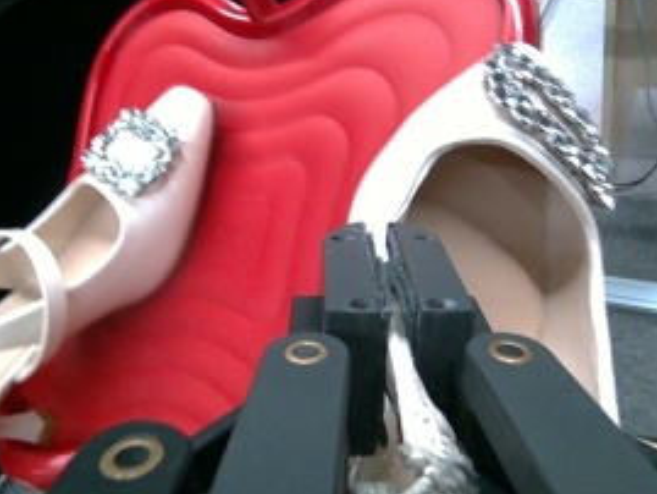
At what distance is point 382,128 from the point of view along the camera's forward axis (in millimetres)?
235

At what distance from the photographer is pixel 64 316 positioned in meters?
0.24

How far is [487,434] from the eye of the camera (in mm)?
68

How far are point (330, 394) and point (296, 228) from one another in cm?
18.5

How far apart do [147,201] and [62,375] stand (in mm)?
129

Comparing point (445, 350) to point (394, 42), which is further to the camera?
point (394, 42)

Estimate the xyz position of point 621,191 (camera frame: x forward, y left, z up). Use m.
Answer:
(1.526, -0.852, 0.160)

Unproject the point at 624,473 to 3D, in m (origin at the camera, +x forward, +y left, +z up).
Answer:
(0.053, -0.030, -0.023)

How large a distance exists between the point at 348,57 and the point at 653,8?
1193 mm

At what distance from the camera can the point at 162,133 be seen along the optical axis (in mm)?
259

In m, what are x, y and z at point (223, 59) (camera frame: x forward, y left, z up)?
(0.300, 0.060, 0.106)

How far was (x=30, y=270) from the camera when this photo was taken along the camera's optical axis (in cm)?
28.1

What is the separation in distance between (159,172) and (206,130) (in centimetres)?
3.5

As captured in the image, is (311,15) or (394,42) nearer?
(394,42)

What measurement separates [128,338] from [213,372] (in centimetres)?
6.5

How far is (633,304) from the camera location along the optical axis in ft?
4.16

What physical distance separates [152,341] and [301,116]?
0.461 ft

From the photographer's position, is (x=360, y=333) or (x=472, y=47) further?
(x=472, y=47)

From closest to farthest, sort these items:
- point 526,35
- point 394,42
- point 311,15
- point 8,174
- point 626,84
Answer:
point 526,35 < point 394,42 < point 311,15 < point 8,174 < point 626,84

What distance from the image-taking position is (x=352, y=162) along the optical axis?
23.9 cm

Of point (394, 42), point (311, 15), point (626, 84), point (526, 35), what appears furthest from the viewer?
point (626, 84)

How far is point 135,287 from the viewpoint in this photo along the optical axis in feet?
0.88

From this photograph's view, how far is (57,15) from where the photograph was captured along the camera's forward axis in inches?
44.52
